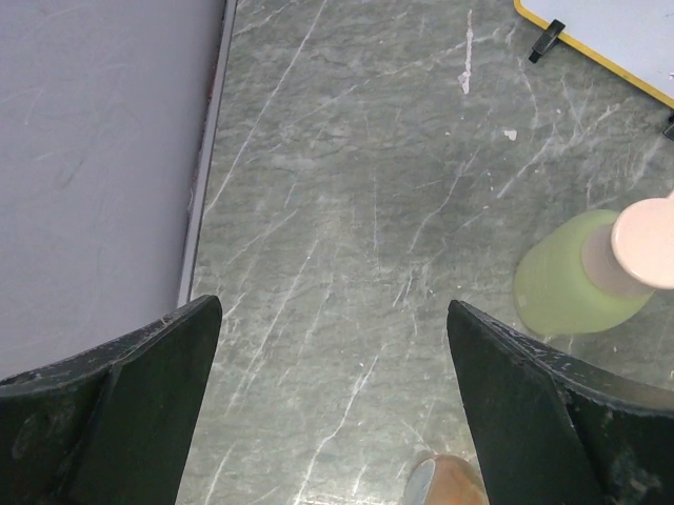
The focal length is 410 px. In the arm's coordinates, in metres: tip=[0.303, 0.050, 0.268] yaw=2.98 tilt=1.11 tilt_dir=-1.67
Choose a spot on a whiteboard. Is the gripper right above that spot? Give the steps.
Whiteboard: at (621, 34)
Going straight down, the gripper lands at: (377, 337)
Offset right in the image ≈ 0.237 m
Offset up in the image ≈ 0.274 m
Image right, in the arm's axes = (cos(yaw), sin(yaw)) = (cos(2.98), sin(2.98)) = (-0.987, 0.161)
Image up, in the arm's axes = (-sin(yaw), cos(yaw)) = (-0.161, -0.987)
Move = offset right × image right + offset up × image up = 0.237 × (-0.987, 0.161) + 0.274 × (-0.161, -0.987) = (-0.278, -0.232) m
Target = tip + move = (0.303, 0.050) + (-0.278, -0.232) = (0.025, -0.182) m
Distance to move = √((-0.278)² + (-0.232)²) = 0.362 m
Lined up (within 0.02 m)? 0.362 ≥ 0.02, so no
